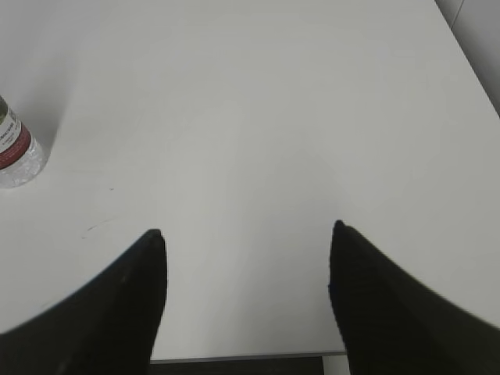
> What lateral offset do the fingertips have to make up to be aligned with the bottle? Give it in centimetres. A rough figure will do. Write numbers in words.
left by twenty-two centimetres
